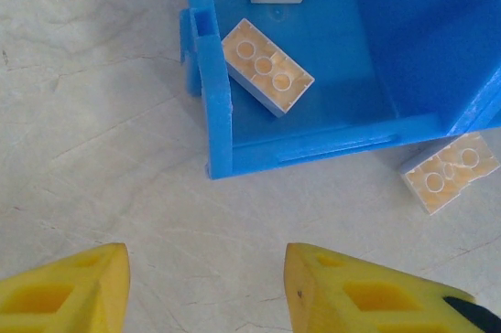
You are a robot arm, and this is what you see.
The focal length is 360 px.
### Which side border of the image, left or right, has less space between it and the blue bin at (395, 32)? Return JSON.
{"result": "right"}

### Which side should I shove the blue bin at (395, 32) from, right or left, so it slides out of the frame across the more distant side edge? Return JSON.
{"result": "right"}

